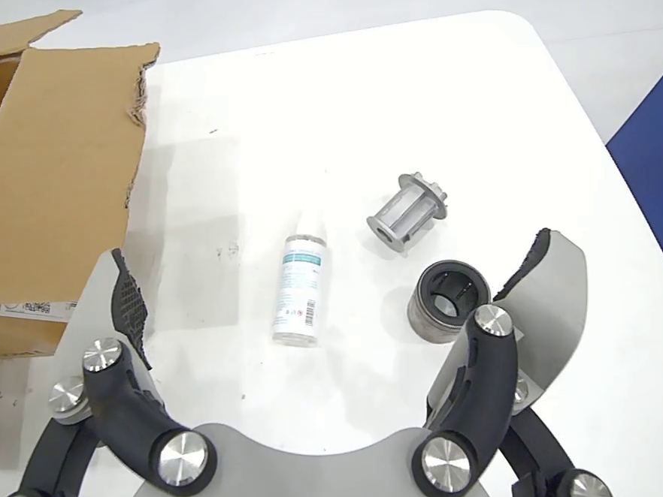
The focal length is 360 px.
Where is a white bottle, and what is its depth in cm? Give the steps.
Position in the image: (300, 290)
Edge pixels: (279, 268), (328, 274)
Apparent size = √((328 − 279)² + (274 − 268)²) = 49 px
True size ≈ 4.3 cm
Distance from the camera = focal length × true size ÷ apparent size = 360 × 4.3 ÷ 49 = 31.6 cm
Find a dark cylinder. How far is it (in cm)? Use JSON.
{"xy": [446, 300], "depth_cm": 28.2}
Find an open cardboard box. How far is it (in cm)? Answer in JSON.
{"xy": [19, 184], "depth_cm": 24.3}
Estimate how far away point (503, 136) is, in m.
0.40
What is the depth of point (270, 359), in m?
0.32
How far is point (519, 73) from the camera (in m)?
0.43
